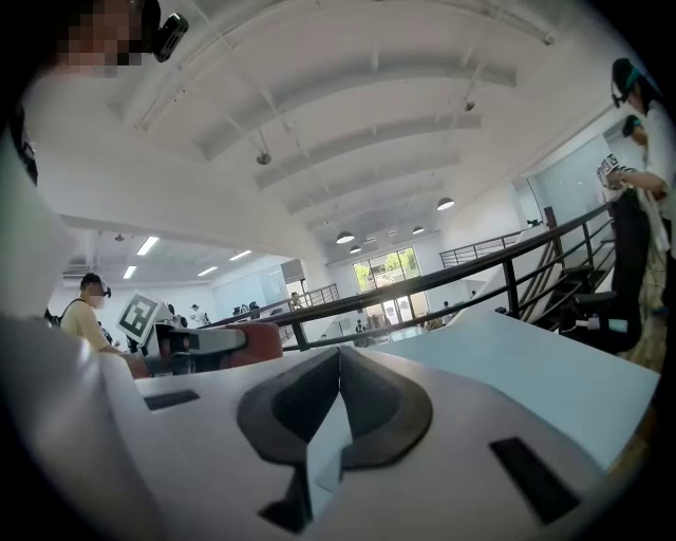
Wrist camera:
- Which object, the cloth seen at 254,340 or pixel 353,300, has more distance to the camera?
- Pixel 353,300
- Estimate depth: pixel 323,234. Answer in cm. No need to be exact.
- 629 cm
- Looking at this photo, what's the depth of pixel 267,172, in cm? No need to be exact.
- 305 cm
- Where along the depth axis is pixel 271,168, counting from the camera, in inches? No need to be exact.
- 117 in
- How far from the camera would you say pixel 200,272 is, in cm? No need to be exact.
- 492 cm
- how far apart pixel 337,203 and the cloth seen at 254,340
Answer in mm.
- 5041 mm
